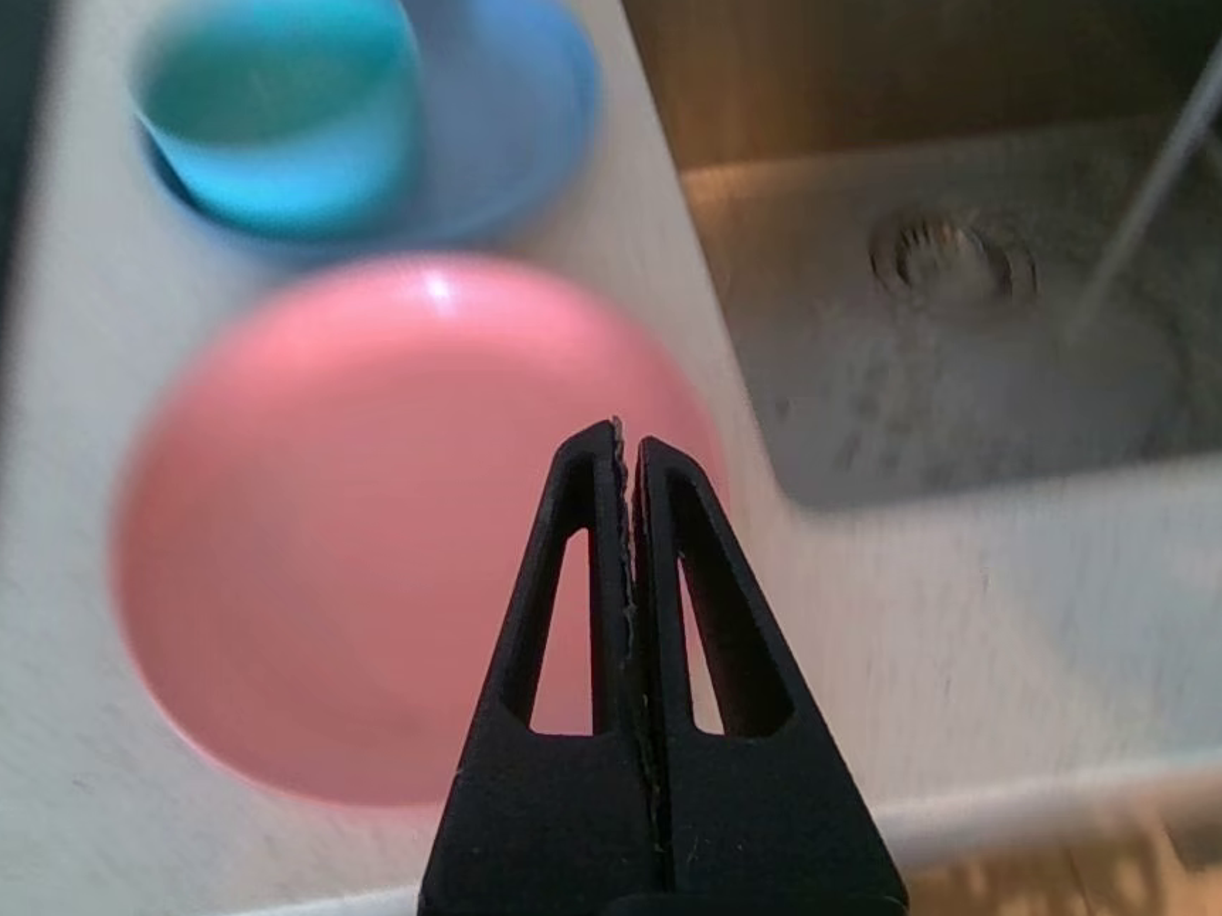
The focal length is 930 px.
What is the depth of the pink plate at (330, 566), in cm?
32.1
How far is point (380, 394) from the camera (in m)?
0.35
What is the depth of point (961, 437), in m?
0.61
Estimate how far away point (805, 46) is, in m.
0.62
